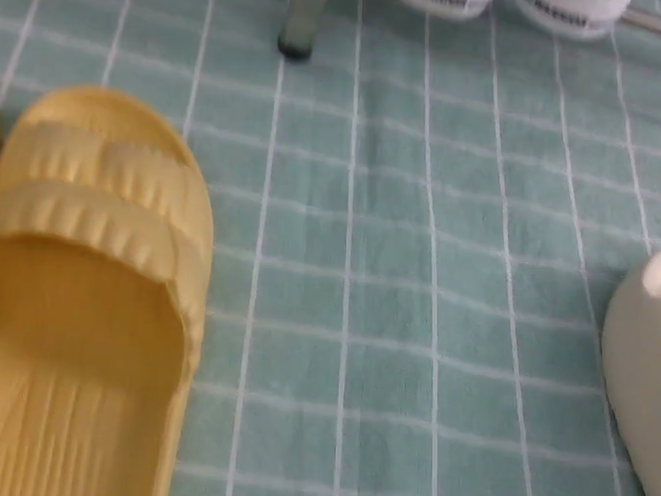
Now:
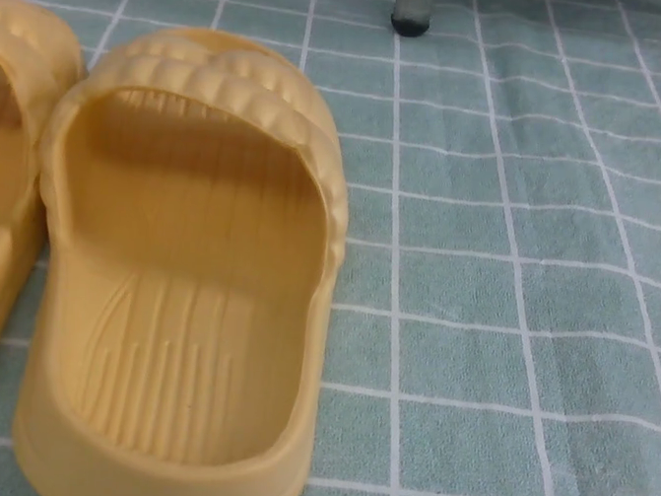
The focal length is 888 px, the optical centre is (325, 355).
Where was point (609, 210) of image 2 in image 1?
[428, 284]
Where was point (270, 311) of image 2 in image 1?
[138, 409]
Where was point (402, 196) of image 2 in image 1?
[262, 263]
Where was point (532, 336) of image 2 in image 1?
[345, 417]
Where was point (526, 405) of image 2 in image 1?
[330, 483]
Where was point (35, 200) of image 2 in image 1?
out of view
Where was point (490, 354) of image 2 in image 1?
[310, 435]
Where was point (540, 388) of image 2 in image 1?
[343, 466]
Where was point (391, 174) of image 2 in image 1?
[256, 236]
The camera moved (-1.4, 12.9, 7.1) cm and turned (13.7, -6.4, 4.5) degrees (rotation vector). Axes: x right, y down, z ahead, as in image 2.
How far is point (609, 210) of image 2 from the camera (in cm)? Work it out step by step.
In image 1: (428, 284)
Lens distortion: small
With the camera's turn undone = (428, 284) rotated by (-13.7, 6.4, -4.5) degrees = (534, 486)
Shift in y = 486 - 210 = 276 px
Pixels from centre = 486 - 355 = 131 px
Depth = (focal length × move down - pixels from centre × move ahead) / shift = (888 × 12.9 - 131 × 7.1) / 276 = (11455.2 - 930.1) / 276 = 10525.1 / 276 = 38.1 cm
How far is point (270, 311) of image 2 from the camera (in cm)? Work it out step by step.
In image 1: (138, 409)
Lens distortion: small
With the camera's turn undone = (138, 409) rotated by (-13.7, 6.4, -4.5) degrees = (247, 638)
Shift in y = 638 - 311 = 327 px
Pixels from centre = 638 - 355 = 283 px
Depth = (focal length × move down - pixels from centre × move ahead) / shift = (888 × 12.9 - 283 × 7.1) / 327 = (11455.2 - 2009.3) / 327 = 9445.9 / 327 = 28.9 cm
